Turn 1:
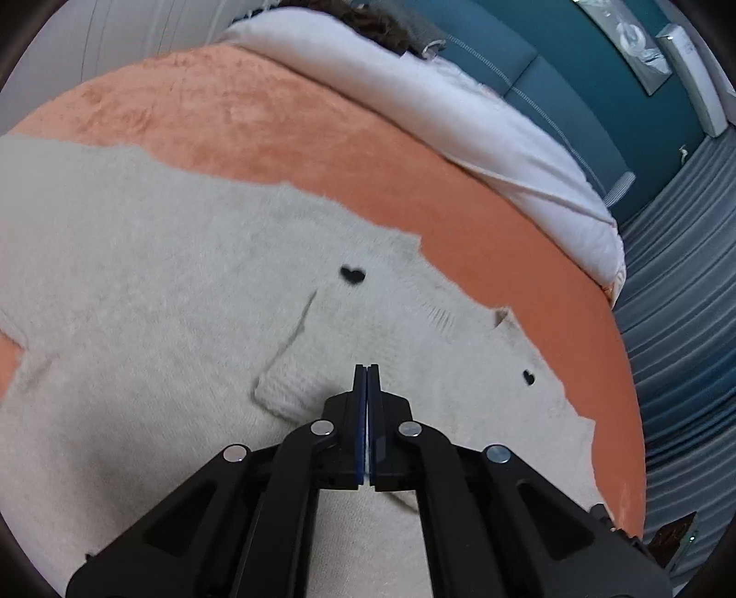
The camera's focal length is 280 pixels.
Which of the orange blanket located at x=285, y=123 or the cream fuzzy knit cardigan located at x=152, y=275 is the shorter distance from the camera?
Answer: cream fuzzy knit cardigan
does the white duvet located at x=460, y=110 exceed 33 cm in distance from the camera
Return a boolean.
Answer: true
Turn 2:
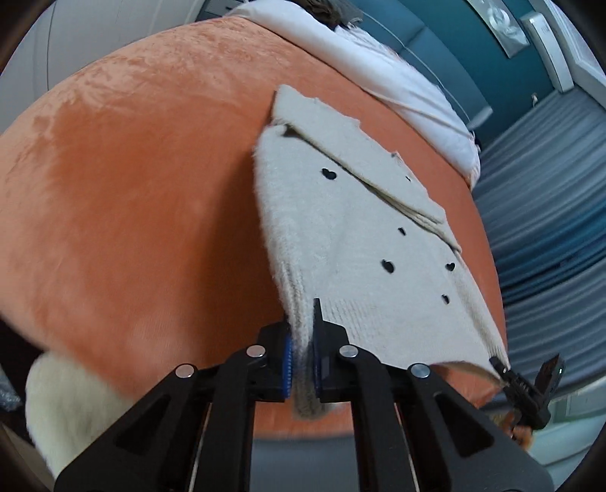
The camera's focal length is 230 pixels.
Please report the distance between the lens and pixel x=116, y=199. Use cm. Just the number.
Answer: 15.3
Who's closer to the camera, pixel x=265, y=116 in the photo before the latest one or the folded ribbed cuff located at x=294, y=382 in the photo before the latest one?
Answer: folded ribbed cuff located at x=294, y=382 in the photo before the latest one
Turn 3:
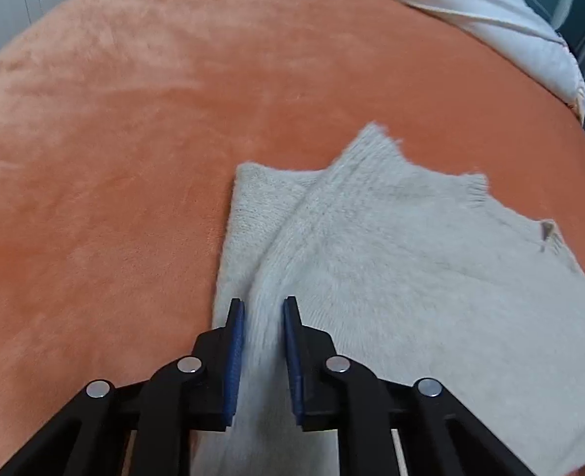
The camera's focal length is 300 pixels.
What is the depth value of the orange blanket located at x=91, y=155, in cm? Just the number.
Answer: 16.0
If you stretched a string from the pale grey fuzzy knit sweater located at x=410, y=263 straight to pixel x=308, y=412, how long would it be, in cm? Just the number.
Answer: 12.6
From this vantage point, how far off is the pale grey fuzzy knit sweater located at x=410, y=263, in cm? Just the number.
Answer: 17.2
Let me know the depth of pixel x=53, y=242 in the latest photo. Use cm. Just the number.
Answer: 12.6
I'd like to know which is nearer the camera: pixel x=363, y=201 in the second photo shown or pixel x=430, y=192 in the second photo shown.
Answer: pixel x=363, y=201 in the second photo shown
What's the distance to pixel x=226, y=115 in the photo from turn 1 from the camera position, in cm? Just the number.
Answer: 26.7
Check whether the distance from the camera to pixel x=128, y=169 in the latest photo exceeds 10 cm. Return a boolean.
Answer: true
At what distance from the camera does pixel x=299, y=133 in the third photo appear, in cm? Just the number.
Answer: 22.4
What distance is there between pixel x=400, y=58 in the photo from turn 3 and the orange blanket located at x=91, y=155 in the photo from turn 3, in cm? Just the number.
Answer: 39.9
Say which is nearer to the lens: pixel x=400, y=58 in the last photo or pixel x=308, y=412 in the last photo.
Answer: pixel x=308, y=412 in the last photo
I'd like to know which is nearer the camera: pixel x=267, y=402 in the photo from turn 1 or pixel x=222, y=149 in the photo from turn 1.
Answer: pixel x=267, y=402 in the photo from turn 1
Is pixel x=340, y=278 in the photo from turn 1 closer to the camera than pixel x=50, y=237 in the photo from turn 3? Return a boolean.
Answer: false
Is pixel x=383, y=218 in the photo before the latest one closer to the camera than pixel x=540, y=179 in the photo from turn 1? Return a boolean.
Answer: true
